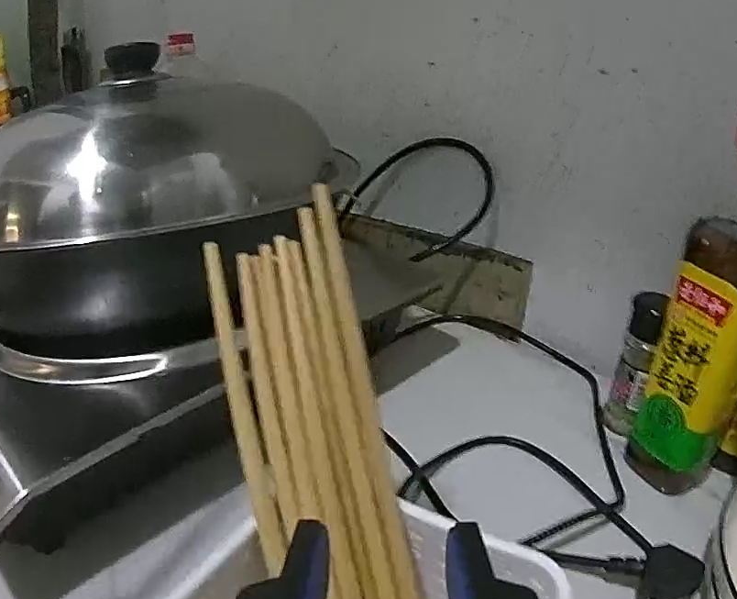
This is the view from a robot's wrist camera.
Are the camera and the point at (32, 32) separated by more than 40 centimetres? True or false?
true

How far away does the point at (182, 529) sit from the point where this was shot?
~30 centimetres

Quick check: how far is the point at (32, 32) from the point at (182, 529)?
~96 centimetres

